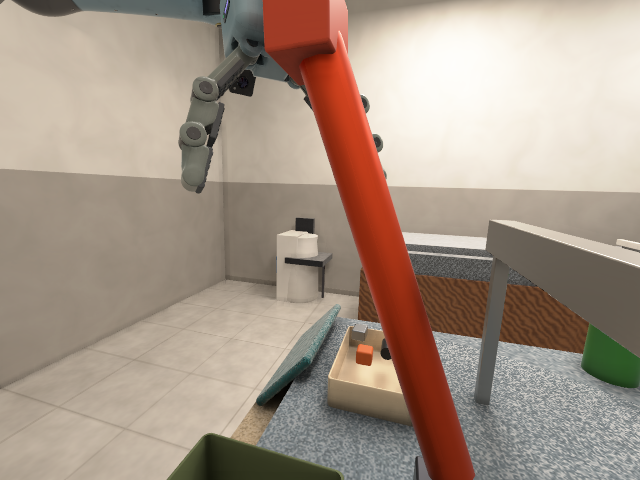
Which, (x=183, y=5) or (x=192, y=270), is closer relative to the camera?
(x=183, y=5)

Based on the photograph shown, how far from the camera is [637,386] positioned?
0.506 meters

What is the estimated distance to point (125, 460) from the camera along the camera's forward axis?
1.217 meters

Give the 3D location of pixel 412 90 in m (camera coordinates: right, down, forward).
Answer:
(0.880, -1.423, 2.723)

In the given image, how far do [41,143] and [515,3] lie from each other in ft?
12.021

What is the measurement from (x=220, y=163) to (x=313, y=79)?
352.2 centimetres

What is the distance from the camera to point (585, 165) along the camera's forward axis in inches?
96.30

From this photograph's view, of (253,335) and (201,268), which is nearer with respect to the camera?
(253,335)

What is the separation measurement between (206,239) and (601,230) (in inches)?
149.66

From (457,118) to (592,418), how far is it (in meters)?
2.765

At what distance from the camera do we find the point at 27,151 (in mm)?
1648

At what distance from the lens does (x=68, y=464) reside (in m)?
1.192

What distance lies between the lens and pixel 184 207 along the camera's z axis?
286.8cm

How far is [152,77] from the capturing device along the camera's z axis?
2.402 meters

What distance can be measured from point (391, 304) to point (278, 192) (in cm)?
319.8

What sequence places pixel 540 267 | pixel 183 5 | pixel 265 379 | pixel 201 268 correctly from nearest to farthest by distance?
pixel 540 267
pixel 183 5
pixel 265 379
pixel 201 268

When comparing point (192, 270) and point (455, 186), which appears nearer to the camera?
point (455, 186)

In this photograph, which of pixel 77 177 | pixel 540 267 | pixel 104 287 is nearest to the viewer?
pixel 540 267

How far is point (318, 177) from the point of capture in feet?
10.196

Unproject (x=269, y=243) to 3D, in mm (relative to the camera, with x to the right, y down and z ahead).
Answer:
(-599, 42, 3394)

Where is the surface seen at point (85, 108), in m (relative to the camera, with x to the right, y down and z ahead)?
(-1.578, -0.885, 1.925)

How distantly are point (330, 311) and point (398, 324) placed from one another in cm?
54.4

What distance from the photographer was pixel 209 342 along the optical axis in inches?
85.01
